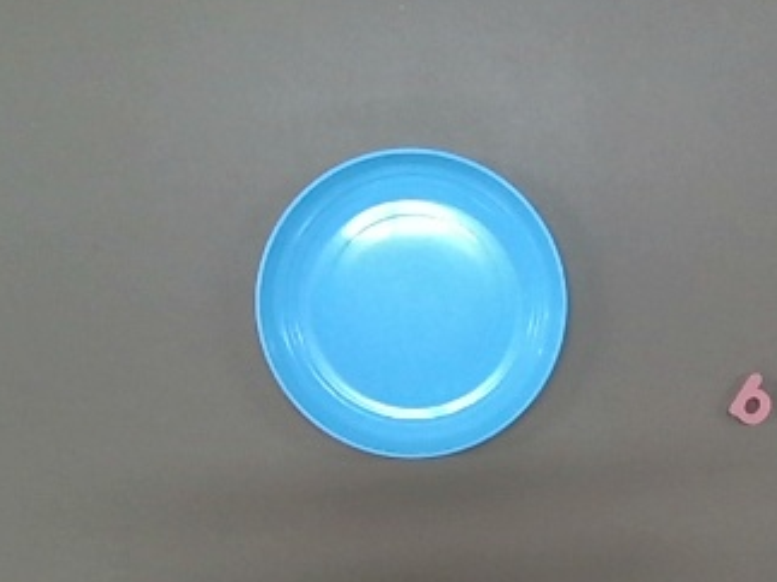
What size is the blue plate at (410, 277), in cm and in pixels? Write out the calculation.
Real size ≈ 19.8 cm
Edges: (256, 303), (566, 303)
Size in pixels = 566 − 256 = 310 px
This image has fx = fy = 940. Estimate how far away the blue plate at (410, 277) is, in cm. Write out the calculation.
Distance from the camera = focal length × real size / size in pixels = 940 × 19.8 / 310 = 60.0 cm
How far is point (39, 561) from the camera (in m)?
0.63
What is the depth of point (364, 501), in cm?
63.2
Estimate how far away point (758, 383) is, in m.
0.63
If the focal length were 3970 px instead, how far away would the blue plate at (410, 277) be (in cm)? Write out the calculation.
Distance from the camera = focal length × real size / size in pixels = 3970 × 19.8 / 310 = 253.6 cm
